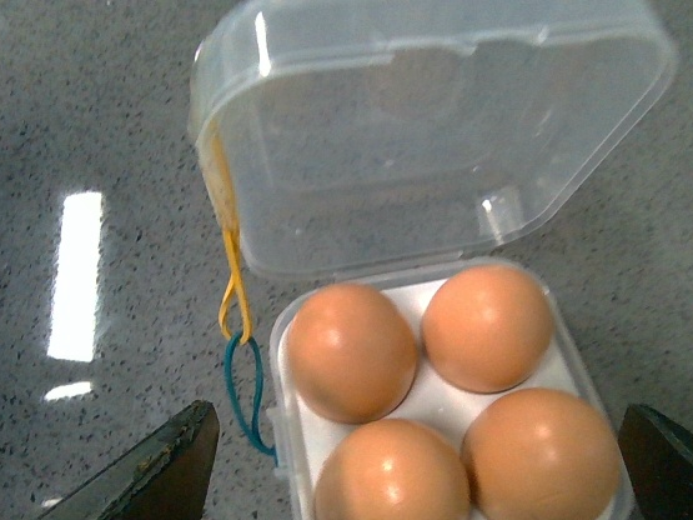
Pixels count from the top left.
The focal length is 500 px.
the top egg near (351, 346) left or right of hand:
left
